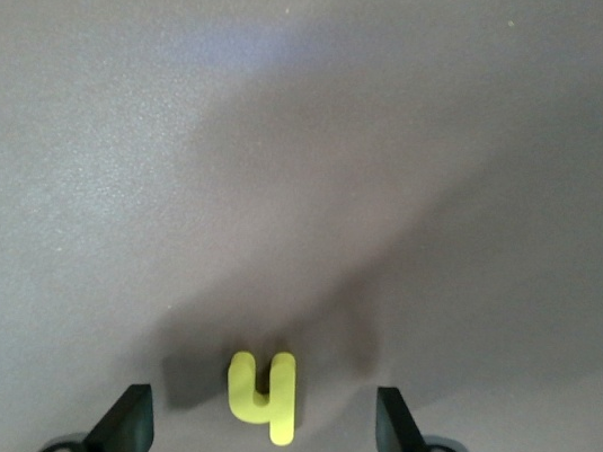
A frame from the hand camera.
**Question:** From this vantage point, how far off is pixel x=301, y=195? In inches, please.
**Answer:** From where the picture was taken, pixel x=301, y=195 is about 5.6 in away.

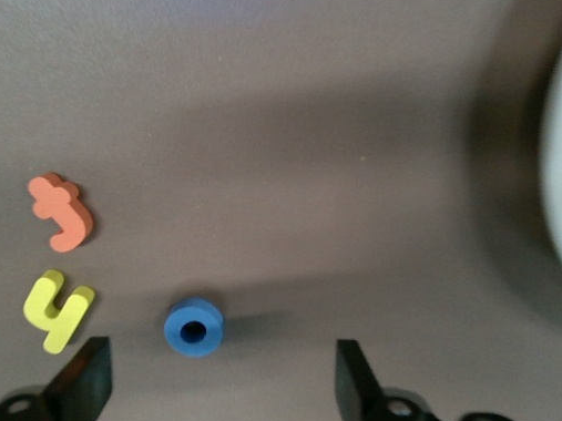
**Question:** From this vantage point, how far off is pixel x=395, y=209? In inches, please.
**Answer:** From where the picture was taken, pixel x=395, y=209 is about 6.8 in away.

